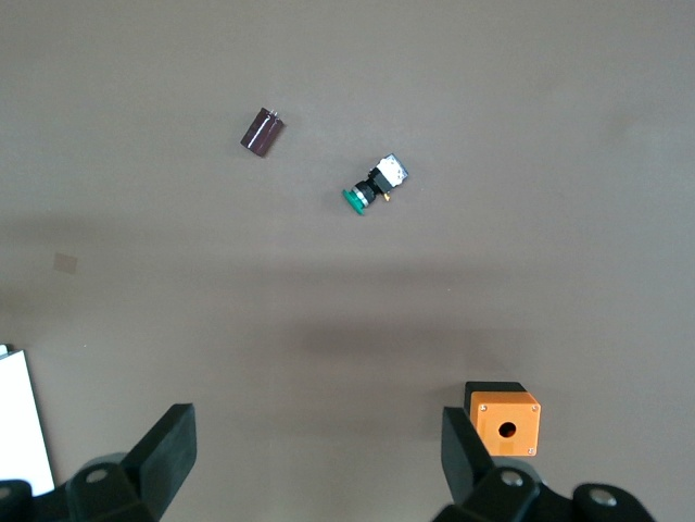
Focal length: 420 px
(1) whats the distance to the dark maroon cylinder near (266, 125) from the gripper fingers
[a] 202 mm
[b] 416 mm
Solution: b
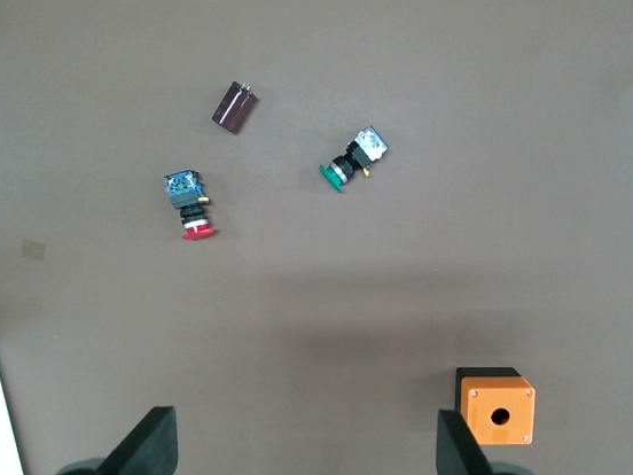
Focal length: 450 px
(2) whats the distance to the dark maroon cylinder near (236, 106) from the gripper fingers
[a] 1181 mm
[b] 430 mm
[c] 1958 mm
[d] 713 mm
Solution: b
